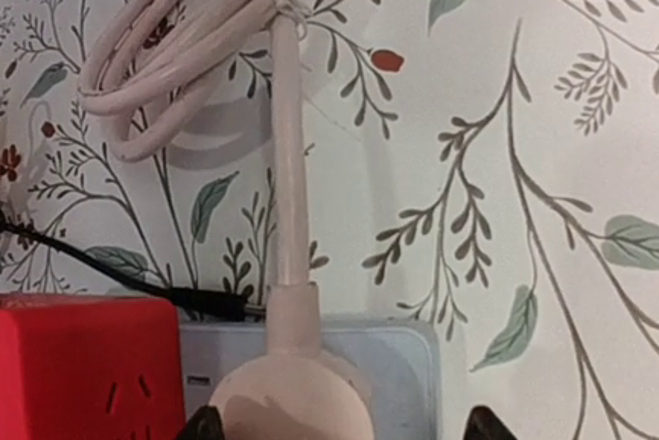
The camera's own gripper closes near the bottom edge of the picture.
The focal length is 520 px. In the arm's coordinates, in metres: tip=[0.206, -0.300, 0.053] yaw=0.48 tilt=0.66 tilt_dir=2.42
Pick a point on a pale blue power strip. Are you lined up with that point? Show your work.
Pale blue power strip: at (396, 355)
Spot straight below the gripper: (344, 435)
Error right in the image ≈ 0.006 m
Error up in the image ≈ 0.012 m
Image right, in the arm's axes = (cos(yaw), sin(yaw)) = (cos(0.48), sin(0.48)) = (0.887, 0.462)
Image up, in the arm's axes = (-sin(yaw), cos(yaw)) = (-0.462, 0.887)
Move = error right × image right + error up × image up = 0.006 × (0.887, 0.462) + 0.012 × (-0.462, 0.887) = (0.000, 0.013) m
Goal = tip + move = (0.206, -0.300) + (0.000, 0.013) = (0.206, -0.287) m
Distance to move = √(0.000² + 0.013²) = 0.013 m
Lined up (within 0.02 m)? 0.013 < 0.02, so yes
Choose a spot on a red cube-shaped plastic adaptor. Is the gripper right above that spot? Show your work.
Red cube-shaped plastic adaptor: at (40, 401)
Spot straight below the gripper: (344, 435)
Error right in the image ≈ -0.054 m
Error up in the image ≈ 0.004 m
Image right, in the arm's axes = (cos(yaw), sin(yaw)) = (cos(0.48), sin(0.48)) = (0.887, 0.462)
Image up, in the arm's axes = (-sin(yaw), cos(yaw)) = (-0.462, 0.887)
Move = error right × image right + error up × image up = -0.054 × (0.887, 0.462) + 0.004 × (-0.462, 0.887) = (-0.050, -0.021) m
Goal = tip + move = (0.206, -0.300) + (-0.050, -0.021) = (0.156, -0.321) m
Distance to move = √((-0.050)² + (-0.021)²) = 0.054 m
Lined up (within 0.02 m)? 0.054 ≥ 0.02, so no
